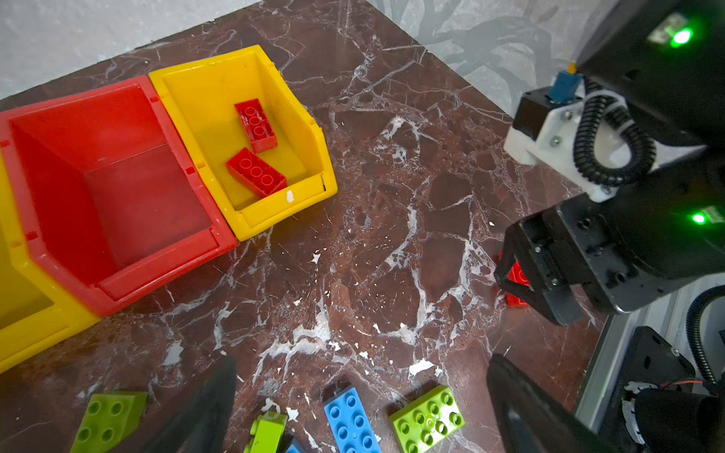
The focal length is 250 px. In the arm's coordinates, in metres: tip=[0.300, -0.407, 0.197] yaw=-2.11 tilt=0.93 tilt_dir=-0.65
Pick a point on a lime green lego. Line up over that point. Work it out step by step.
Lime green lego: at (429, 419)
Going straight down, the gripper lands at: (332, 364)
Offset right in the picture ≈ 0.091 m
Offset up in the picture ≈ -0.043 m
Picture right, in the arm's axes = (cos(yaw), sin(yaw)) = (cos(-2.11), sin(-2.11)) = (-0.513, -0.858)
Picture up, in the arm's axes = (-sin(yaw), cos(yaw)) = (0.858, -0.513)
Move = offset right * picture right + offset up * picture up = 0.091 * (-0.513, -0.858) + (-0.043) * (0.858, -0.513) = (-0.084, -0.056) m
Target = tip + move = (0.300, -0.407) + (-0.084, -0.056) = (0.216, -0.463) m
Length of the move = sqrt((-0.084)^2 + (-0.056)^2) = 0.101 m
Lined up before the move (within 0.02 m)? 0.101 >= 0.02, so no
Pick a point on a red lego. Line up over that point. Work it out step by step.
Red lego: at (250, 170)
Going straight down, the gripper lands at: (332, 364)
Offset right in the picture ≈ -0.104 m
Offset up in the picture ≈ 0.189 m
Picture right, in the arm's axes = (cos(yaw), sin(yaw)) = (cos(-2.11), sin(-2.11)) = (-0.513, -0.858)
Picture up, in the arm's axes = (-sin(yaw), cos(yaw)) = (0.858, -0.513)
Move = offset right * picture right + offset up * picture up = -0.104 * (-0.513, -0.858) + 0.189 * (0.858, -0.513) = (0.216, -0.008) m
Target = tip + move = (0.300, -0.407) + (0.216, -0.008) = (0.516, -0.415) m
Length of the move = sqrt(0.216^2 + (-0.008)^2) = 0.216 m
Lined up before the move (within 0.02 m)? 0.216 >= 0.02, so no
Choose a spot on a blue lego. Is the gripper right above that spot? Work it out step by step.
Blue lego: at (348, 420)
Going straight down, the gripper lands at: (332, 364)
Offset right in the picture ≈ 0.016 m
Offset up in the picture ≈ -0.042 m
Picture right, in the arm's axes = (cos(yaw), sin(yaw)) = (cos(-2.11), sin(-2.11)) = (-0.513, -0.858)
Picture up, in the arm's axes = (-sin(yaw), cos(yaw)) = (0.858, -0.513)
Move = offset right * picture right + offset up * picture up = 0.016 * (-0.513, -0.858) + (-0.042) * (0.858, -0.513) = (-0.044, 0.008) m
Target = tip + move = (0.300, -0.407) + (-0.044, 0.008) = (0.256, -0.399) m
Length of the move = sqrt((-0.044)^2 + 0.008^2) = 0.045 m
Lined up (within 0.02 m)? 0.045 >= 0.02, so no
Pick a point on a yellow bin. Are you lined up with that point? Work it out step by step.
Yellow bin: at (200, 88)
Going straight down, the gripper lands at: (332, 364)
Offset right in the picture ≈ -0.164 m
Offset up in the picture ≈ 0.265 m
Picture right, in the arm's axes = (cos(yaw), sin(yaw)) = (cos(-2.11), sin(-2.11)) = (-0.513, -0.858)
Picture up, in the arm's axes = (-sin(yaw), cos(yaw)) = (0.858, -0.513)
Move = offset right * picture right + offset up * picture up = -0.164 * (-0.513, -0.858) + 0.265 * (0.858, -0.513) = (0.312, 0.005) m
Target = tip + move = (0.300, -0.407) + (0.312, 0.005) = (0.612, -0.402) m
Length of the move = sqrt(0.312^2 + 0.005^2) = 0.312 m
Lined up (within 0.02 m)? 0.312 >= 0.02, so no
